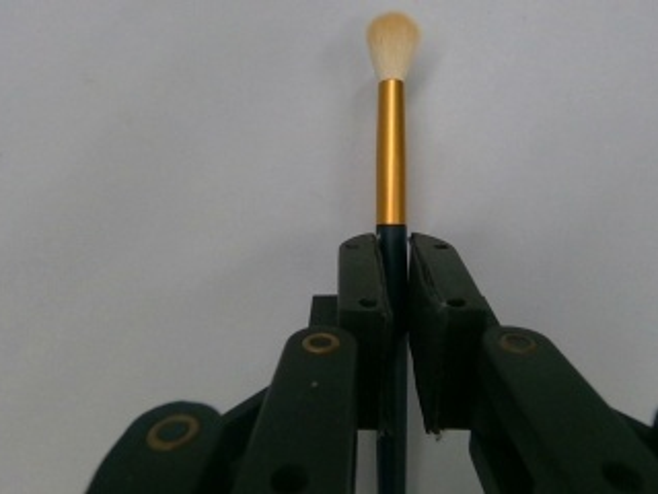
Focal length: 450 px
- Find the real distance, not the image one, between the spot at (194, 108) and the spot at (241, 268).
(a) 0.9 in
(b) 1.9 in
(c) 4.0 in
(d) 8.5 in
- b
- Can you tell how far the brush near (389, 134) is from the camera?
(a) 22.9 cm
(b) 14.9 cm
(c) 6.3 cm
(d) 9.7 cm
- d
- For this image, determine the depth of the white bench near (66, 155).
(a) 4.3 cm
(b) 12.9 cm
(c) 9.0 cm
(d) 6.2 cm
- b
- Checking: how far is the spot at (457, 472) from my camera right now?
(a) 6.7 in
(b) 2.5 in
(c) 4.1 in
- c
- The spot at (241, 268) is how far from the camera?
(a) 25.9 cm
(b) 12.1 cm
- b
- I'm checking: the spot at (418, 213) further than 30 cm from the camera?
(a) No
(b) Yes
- a
